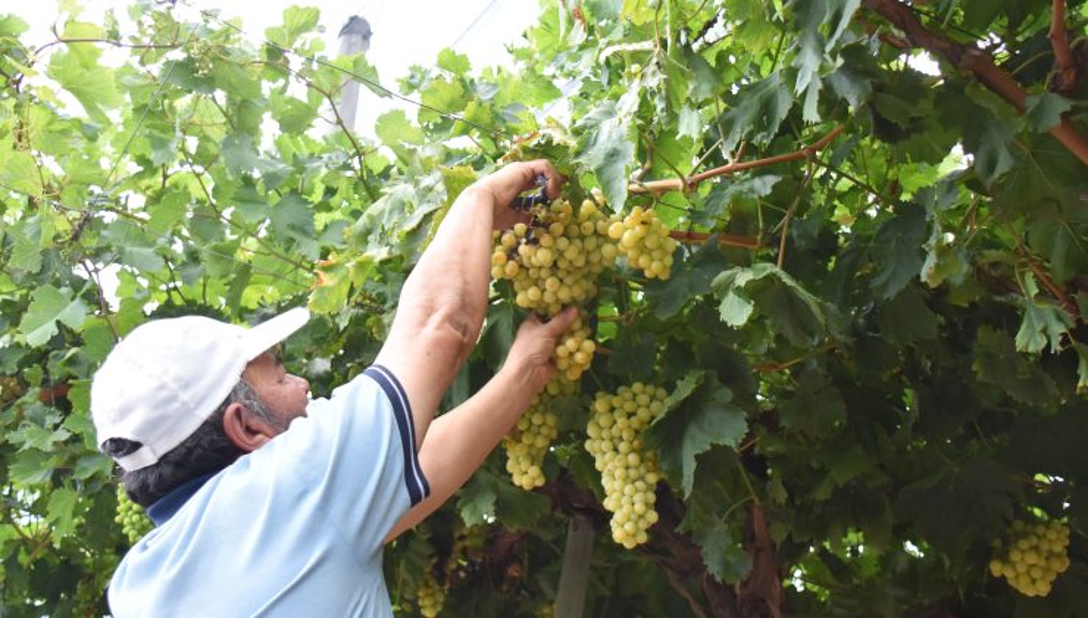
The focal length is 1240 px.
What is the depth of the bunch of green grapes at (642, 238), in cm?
220.3
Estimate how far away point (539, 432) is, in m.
2.543
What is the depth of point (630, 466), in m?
2.432
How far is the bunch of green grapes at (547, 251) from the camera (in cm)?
223.2
